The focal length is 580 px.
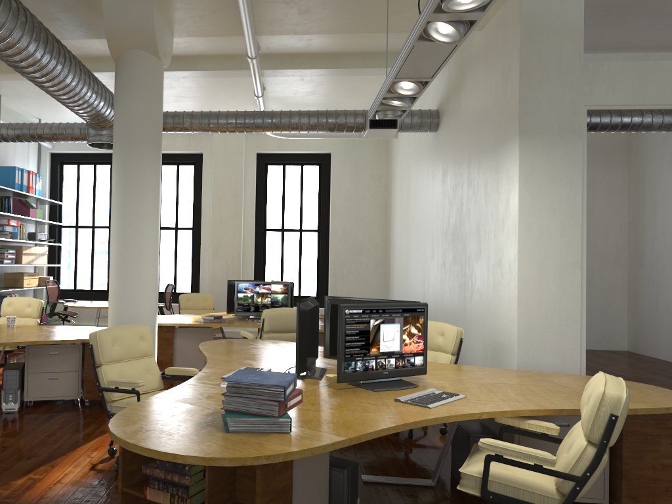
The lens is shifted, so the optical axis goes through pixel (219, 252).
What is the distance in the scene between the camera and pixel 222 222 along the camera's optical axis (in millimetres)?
12273

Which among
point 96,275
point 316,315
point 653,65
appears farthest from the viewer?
point 96,275

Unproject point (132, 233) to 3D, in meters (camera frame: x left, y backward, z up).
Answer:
(0.89, -5.93, 0.18)

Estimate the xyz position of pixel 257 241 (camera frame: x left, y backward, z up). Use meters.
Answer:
(-0.82, -12.60, 0.23)

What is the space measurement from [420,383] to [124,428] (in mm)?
2224

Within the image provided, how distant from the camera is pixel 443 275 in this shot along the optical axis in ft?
25.1

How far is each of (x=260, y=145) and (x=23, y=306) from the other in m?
6.53

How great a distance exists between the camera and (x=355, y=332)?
12.4 feet

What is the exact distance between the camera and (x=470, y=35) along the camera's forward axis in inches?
266

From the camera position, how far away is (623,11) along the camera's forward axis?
254 inches

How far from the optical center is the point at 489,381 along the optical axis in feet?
13.6

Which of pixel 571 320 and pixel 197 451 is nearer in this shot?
pixel 197 451

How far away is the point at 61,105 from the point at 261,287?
5.43 m

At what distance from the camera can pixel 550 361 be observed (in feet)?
17.0

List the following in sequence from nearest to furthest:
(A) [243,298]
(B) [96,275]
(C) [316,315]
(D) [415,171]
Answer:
(C) [316,315] → (A) [243,298] → (D) [415,171] → (B) [96,275]

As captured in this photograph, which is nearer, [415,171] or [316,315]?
[316,315]

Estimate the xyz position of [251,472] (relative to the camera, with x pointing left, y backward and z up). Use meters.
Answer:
(-0.15, -2.80, -1.06)

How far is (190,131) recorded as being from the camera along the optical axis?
8.55m

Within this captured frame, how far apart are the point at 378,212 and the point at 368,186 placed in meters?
0.59

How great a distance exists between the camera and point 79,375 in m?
6.17

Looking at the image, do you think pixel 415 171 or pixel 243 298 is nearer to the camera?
pixel 243 298

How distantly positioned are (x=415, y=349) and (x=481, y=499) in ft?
3.49

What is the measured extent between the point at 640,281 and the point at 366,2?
9.09 meters
